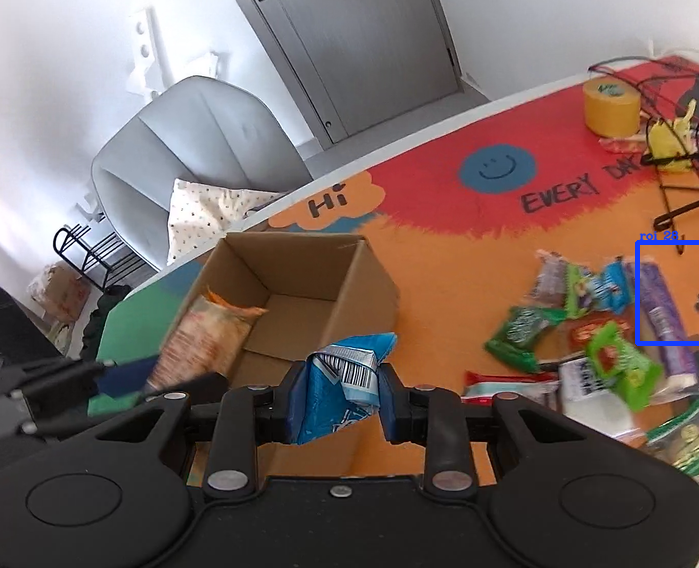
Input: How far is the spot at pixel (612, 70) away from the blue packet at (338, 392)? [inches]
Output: 26.5in.
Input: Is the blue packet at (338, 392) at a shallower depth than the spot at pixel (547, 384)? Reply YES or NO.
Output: YES.
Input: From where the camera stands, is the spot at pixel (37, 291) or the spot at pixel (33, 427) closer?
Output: The spot at pixel (33, 427).
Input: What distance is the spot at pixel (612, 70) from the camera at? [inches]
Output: 17.8in.
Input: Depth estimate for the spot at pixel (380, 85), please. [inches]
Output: 70.7in.
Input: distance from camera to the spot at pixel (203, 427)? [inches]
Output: 3.4in.
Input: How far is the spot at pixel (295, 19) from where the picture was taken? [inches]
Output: 57.0in.
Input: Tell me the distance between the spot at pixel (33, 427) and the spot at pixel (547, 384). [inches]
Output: 11.8in.
